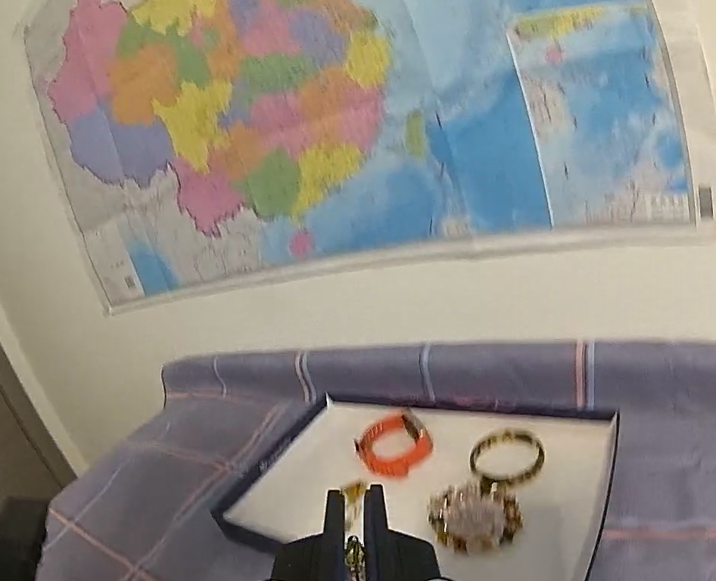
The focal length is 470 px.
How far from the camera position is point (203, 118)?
528 millimetres

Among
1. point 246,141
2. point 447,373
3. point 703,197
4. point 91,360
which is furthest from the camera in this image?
point 91,360

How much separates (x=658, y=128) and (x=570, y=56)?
93 mm

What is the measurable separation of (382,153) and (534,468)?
317 millimetres

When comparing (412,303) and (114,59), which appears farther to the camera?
(114,59)

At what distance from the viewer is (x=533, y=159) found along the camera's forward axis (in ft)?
1.243

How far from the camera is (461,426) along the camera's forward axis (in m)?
0.396

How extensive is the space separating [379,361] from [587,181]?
0.970 feet

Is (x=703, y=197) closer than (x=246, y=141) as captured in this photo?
Yes

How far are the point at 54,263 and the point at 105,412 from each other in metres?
0.423

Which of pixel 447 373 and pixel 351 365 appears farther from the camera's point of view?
pixel 351 365

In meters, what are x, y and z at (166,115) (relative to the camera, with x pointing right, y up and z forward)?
(-0.248, 0.245, 0.555)

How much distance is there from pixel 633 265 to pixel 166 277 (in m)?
0.632

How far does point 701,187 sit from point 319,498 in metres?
0.432

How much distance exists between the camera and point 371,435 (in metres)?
0.419

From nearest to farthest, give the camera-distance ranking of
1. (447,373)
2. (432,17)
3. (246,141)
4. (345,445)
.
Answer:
(432,17), (345,445), (447,373), (246,141)

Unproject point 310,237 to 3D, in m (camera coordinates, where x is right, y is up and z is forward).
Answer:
(-0.053, 0.061, 0.528)

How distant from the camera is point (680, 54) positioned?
0.909ft

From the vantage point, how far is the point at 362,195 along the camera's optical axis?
475 mm

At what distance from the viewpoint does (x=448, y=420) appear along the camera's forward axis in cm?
40.5

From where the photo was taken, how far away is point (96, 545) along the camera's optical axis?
1.234ft

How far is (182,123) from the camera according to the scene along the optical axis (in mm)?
547

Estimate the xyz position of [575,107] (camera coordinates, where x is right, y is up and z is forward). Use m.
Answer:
(0.180, 0.164, 0.344)
